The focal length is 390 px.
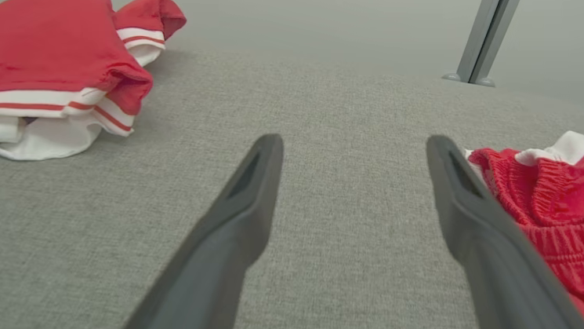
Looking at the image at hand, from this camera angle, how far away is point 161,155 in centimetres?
27.2

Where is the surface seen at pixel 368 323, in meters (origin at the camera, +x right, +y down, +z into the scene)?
(0.037, 0.076, 0.189)

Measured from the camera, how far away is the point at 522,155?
0.22m

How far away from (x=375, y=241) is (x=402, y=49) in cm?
53.9

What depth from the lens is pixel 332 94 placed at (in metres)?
0.35

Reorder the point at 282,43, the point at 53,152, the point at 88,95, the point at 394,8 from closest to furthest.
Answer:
1. the point at 88,95
2. the point at 53,152
3. the point at 394,8
4. the point at 282,43

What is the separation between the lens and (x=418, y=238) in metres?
0.22

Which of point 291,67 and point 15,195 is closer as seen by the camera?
point 15,195

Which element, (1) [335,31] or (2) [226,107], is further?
(1) [335,31]

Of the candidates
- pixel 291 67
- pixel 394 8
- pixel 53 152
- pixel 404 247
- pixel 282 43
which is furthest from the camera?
pixel 282 43

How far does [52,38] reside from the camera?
0.887 feet

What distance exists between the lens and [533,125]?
13.06 inches

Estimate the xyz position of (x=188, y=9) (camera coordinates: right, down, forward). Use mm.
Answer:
(-186, -281, 709)

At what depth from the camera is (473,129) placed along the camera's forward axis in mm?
315

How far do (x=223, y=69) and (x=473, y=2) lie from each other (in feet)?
1.52

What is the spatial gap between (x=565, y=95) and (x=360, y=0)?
17.77 inches

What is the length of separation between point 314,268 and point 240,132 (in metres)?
0.12

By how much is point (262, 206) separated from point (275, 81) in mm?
295

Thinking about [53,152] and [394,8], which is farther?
[394,8]

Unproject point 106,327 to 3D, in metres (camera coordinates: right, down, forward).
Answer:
(-0.079, 0.070, 0.191)

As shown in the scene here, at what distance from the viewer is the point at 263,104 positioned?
12.91 inches

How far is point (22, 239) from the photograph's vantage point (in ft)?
0.73

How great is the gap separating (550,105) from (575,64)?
14.62 inches
